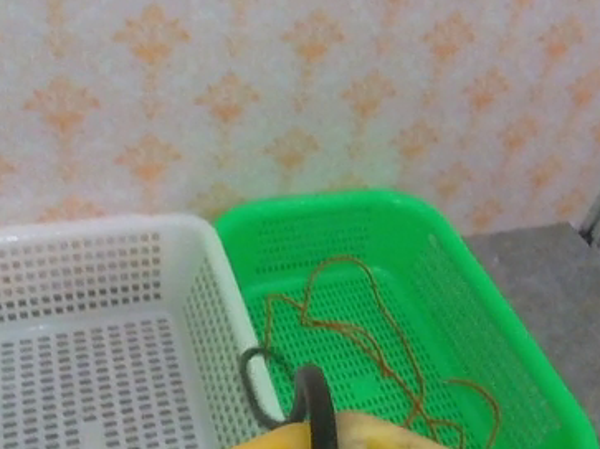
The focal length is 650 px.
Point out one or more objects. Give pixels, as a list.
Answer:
- black cable [313,408]

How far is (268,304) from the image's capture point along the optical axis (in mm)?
683

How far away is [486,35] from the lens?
639mm

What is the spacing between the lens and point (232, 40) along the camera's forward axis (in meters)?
0.555

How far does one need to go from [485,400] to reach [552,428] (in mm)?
82

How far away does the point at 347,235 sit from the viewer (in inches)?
28.99

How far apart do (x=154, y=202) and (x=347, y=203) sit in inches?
8.11

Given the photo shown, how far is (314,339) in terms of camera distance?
0.677 m

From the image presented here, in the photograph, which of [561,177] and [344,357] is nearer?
[344,357]

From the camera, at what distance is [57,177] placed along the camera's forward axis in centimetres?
59.2

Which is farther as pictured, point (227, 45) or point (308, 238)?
point (308, 238)

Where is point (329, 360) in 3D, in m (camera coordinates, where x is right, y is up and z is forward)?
(0.031, -0.138, 0.661)

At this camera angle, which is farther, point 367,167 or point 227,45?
point 367,167

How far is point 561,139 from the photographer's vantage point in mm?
787

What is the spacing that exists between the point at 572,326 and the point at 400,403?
262mm

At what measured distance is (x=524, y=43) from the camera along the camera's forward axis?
2.171 ft

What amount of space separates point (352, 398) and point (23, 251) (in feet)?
1.098

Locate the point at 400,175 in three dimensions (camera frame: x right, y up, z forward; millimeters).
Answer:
(116, 56, 739)
